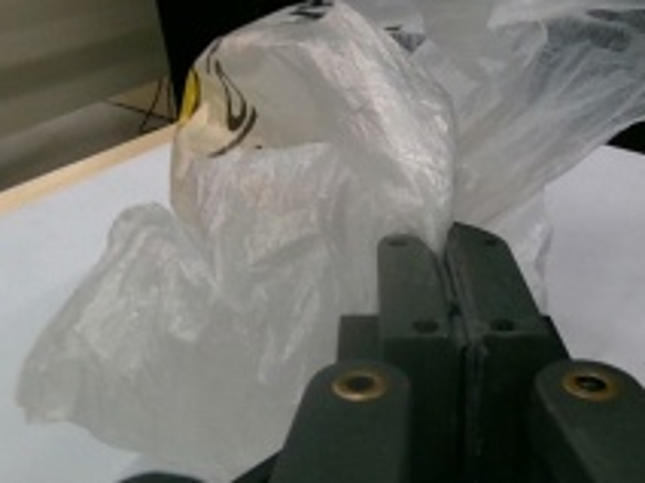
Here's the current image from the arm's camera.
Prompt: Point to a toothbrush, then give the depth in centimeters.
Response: No toothbrush in view

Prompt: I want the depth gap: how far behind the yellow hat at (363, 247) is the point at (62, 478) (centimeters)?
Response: Yellow hat not found

